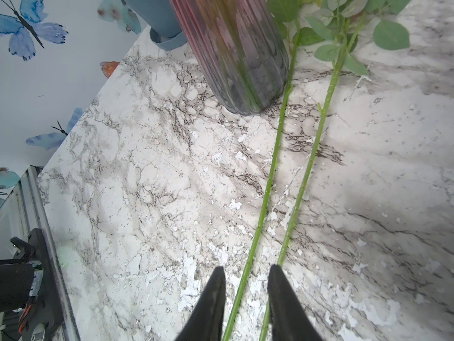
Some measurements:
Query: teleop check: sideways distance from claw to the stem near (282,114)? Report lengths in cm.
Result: Approximately 5.0 centimeters right.
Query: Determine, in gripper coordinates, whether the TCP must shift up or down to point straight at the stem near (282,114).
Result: Move the gripper up.
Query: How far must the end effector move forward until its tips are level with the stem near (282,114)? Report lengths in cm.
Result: 18.2 centimeters ahead.
